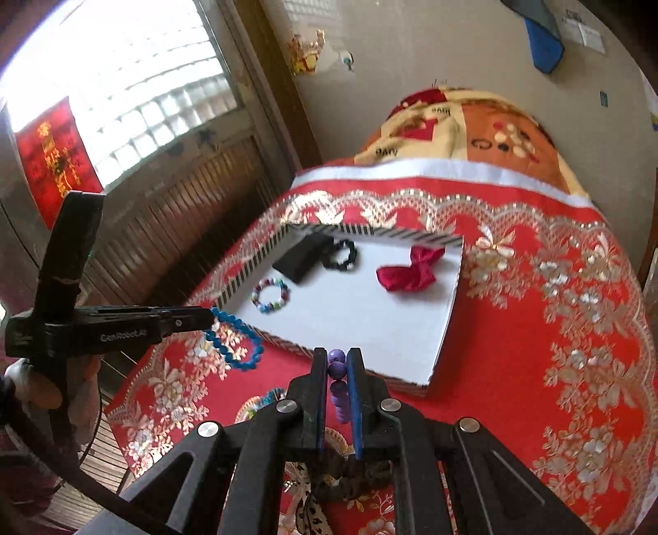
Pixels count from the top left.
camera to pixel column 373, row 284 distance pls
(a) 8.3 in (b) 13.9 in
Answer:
b
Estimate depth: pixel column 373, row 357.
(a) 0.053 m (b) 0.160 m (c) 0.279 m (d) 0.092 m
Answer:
c
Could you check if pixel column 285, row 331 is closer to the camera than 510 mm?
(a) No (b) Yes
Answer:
b
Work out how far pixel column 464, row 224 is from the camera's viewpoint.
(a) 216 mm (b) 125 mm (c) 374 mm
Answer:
c
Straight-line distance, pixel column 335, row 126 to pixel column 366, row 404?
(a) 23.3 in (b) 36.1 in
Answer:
b
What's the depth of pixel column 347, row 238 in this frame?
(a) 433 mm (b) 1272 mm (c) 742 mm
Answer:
a
